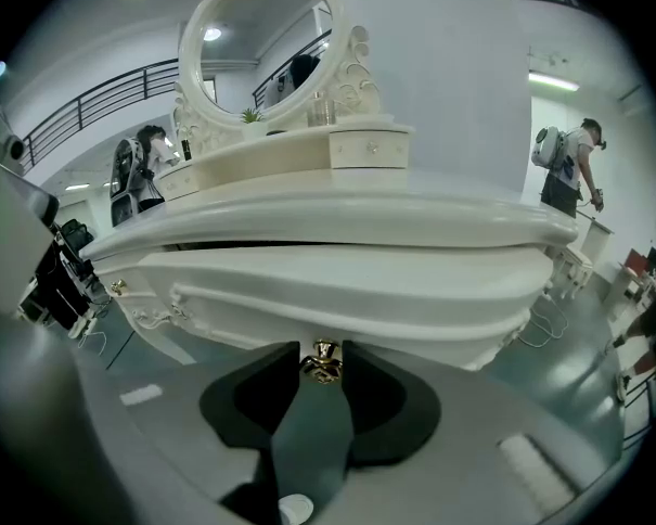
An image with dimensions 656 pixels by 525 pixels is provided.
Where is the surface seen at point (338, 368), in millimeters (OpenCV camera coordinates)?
(7, 68, 95)

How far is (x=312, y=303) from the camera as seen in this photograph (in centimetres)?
9.2

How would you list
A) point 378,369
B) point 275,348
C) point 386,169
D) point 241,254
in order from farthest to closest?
point 386,169
point 241,254
point 275,348
point 378,369

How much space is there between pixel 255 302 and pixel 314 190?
3.09 inches

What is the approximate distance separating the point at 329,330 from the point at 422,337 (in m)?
0.054

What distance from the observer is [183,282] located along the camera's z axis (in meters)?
0.107

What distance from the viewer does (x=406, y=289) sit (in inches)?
3.02

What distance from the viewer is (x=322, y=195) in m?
0.087

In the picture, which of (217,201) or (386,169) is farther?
(386,169)

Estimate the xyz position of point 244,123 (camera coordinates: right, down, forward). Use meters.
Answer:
(-0.207, -0.353, 0.309)

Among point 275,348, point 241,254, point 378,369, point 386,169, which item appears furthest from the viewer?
point 386,169

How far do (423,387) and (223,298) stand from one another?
0.124m

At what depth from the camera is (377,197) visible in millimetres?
81

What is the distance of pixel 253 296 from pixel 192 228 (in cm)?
8.1

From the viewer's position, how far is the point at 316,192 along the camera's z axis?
3.48 inches

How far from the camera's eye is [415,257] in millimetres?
101

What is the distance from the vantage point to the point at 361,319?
8.9 cm

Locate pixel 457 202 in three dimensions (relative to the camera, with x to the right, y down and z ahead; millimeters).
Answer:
(71, -33, 74)

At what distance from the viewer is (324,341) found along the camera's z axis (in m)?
0.101

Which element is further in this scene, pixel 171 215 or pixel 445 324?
pixel 171 215

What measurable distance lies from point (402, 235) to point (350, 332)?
6.5cm

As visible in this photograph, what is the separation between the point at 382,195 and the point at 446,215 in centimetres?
3.6

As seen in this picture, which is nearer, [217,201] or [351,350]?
[351,350]
